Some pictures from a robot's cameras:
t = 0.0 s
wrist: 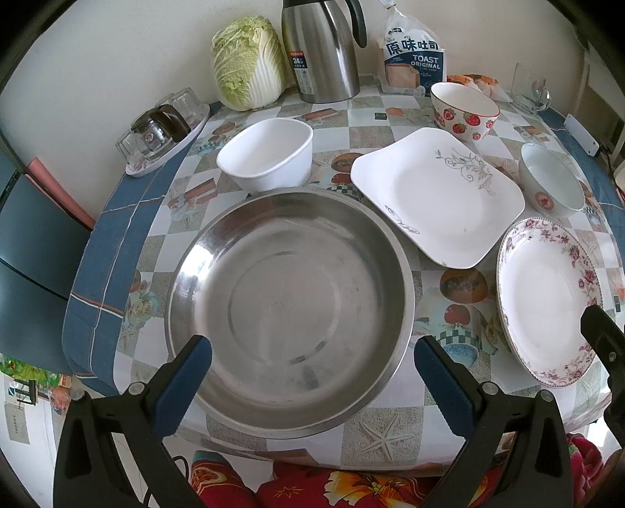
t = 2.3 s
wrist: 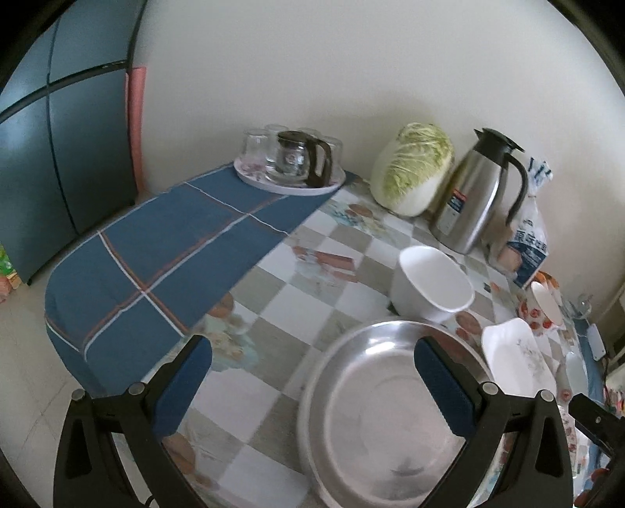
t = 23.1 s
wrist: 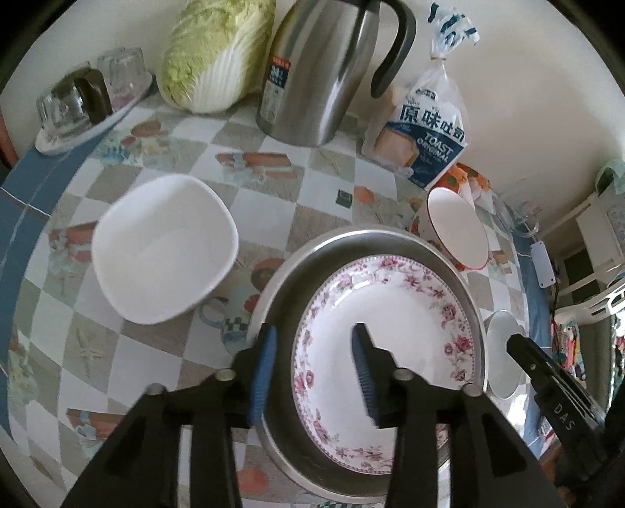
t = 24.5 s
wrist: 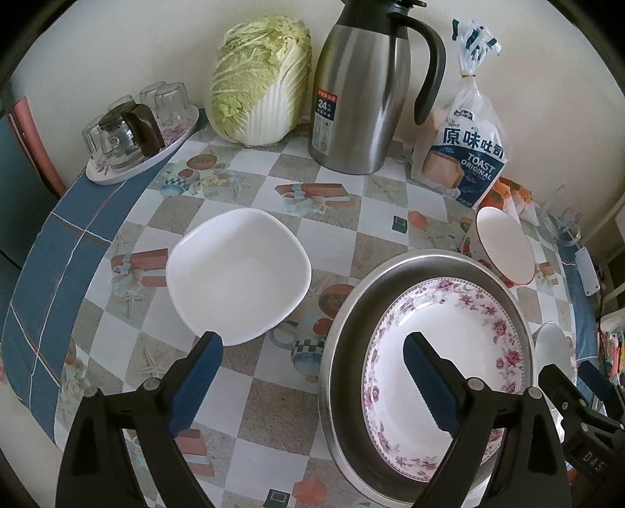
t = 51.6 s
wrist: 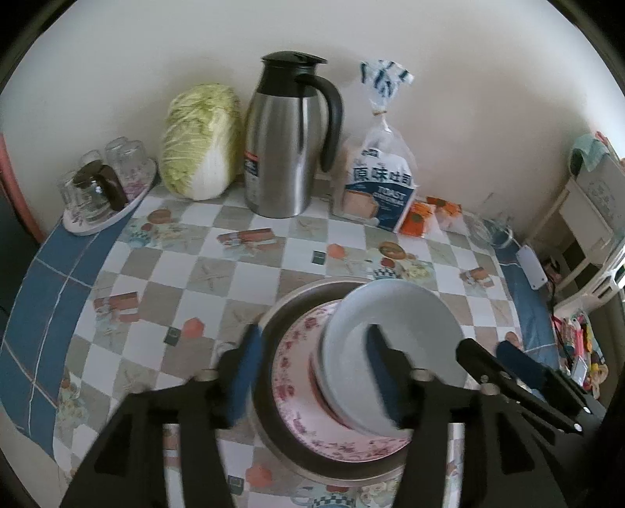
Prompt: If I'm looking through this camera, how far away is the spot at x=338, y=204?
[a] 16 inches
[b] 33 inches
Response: [a] 16 inches

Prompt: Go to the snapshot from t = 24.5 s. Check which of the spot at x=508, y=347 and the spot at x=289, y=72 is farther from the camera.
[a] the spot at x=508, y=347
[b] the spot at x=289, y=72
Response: [b] the spot at x=289, y=72

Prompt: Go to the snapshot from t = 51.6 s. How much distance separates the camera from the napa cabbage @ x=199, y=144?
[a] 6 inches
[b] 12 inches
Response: [b] 12 inches

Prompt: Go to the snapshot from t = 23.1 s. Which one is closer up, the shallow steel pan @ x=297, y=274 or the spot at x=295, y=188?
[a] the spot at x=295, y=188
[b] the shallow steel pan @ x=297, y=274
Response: [b] the shallow steel pan @ x=297, y=274

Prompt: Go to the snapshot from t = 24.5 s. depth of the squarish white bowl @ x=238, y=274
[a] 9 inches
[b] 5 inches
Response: [a] 9 inches

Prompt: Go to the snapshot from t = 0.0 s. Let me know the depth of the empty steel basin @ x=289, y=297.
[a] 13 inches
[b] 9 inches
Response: [b] 9 inches

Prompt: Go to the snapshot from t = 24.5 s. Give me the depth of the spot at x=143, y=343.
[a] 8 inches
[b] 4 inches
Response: [a] 8 inches

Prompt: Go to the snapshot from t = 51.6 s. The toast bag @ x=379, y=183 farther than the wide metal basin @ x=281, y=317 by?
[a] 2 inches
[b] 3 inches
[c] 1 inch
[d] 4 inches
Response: [d] 4 inches

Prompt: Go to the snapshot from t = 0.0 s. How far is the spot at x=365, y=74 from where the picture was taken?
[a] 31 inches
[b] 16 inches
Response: [b] 16 inches

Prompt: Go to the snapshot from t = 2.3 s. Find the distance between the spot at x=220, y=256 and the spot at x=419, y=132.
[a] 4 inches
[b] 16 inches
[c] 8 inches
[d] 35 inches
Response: [b] 16 inches

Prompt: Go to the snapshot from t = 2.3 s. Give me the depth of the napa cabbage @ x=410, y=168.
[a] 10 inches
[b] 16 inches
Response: [b] 16 inches

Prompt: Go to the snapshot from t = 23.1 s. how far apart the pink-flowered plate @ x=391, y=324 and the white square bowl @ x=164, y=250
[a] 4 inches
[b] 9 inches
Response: [b] 9 inches

